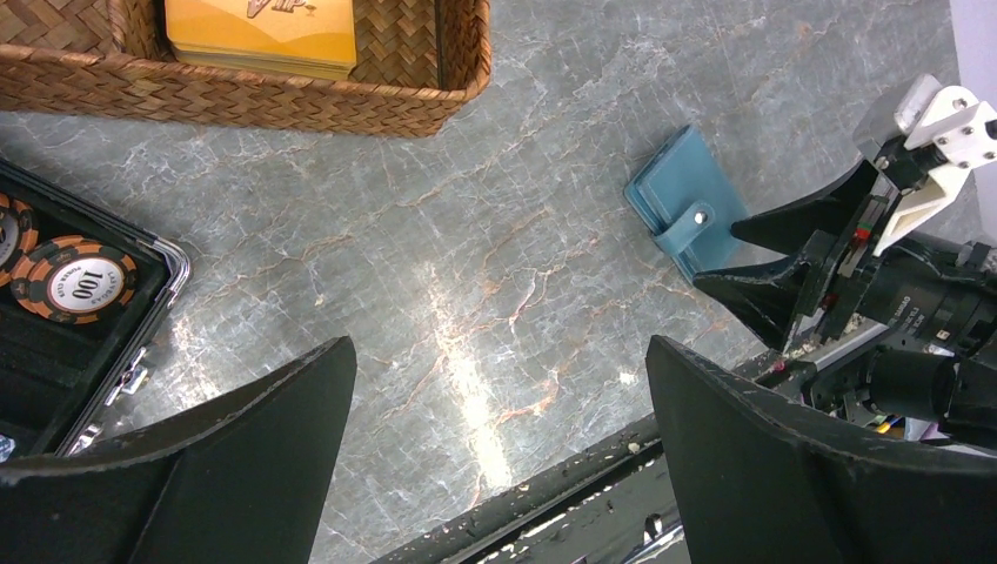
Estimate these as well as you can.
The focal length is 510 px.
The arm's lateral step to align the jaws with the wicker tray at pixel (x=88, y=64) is 5.9 inches left.
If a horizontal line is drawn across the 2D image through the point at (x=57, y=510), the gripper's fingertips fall above it.
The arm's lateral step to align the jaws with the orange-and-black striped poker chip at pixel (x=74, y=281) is 7.3 inches left.
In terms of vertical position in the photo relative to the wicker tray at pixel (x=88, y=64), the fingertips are further down.
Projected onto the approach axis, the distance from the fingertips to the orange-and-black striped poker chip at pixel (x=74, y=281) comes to 2.4 inches.
